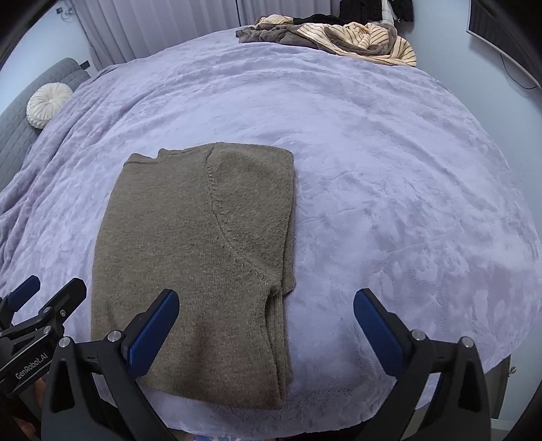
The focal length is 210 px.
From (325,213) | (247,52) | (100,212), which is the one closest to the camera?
(325,213)

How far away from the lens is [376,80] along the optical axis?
0.33 metres

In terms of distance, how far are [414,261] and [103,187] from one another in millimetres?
494

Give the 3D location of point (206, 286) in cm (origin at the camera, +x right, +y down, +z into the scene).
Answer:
(-4.5, 4.2, 15.2)

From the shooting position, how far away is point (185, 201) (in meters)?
0.19

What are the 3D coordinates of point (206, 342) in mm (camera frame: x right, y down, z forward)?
(-42, 80, 131)

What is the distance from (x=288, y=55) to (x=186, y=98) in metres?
0.32

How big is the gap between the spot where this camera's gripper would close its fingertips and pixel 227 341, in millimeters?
48

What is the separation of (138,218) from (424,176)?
354 mm

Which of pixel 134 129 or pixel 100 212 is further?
pixel 134 129

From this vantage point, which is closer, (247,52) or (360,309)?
(360,309)

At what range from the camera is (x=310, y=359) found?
0.460 feet

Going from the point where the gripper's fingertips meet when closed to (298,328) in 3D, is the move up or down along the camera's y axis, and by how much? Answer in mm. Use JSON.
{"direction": "down", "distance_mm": 42}

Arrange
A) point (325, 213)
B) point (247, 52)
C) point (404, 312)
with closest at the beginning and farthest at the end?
point (404, 312)
point (325, 213)
point (247, 52)

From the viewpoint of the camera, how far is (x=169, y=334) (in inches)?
5.27

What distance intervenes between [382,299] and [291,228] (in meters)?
0.11

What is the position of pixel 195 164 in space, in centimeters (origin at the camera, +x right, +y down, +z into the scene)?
(-8.1, -7.7, 22.3)

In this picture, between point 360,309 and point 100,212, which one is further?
point 100,212

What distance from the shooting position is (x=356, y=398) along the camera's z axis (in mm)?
117

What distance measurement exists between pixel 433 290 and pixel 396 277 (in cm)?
4.6

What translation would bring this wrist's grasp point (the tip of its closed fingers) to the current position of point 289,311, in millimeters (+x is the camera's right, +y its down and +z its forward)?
(19, 30, 34)

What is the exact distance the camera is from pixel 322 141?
10.63 inches

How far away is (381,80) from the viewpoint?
0.33 metres

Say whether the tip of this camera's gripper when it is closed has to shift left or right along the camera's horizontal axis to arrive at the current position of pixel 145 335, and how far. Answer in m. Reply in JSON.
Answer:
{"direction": "left", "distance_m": 0.049}

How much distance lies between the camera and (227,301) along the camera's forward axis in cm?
14.5

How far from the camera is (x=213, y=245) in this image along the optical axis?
166mm

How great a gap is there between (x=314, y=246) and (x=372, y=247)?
0.06 m
